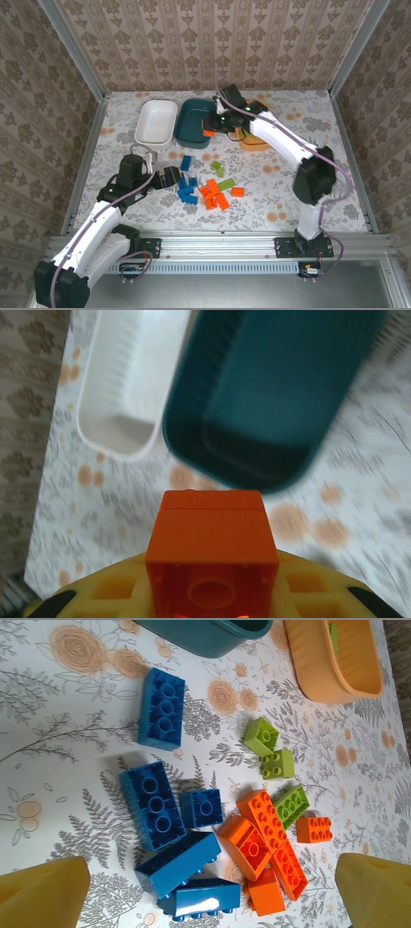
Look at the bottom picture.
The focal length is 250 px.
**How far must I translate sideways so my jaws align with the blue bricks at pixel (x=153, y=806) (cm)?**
4.6 centimetres left

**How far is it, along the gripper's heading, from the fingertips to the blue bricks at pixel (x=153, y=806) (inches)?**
3.9 inches

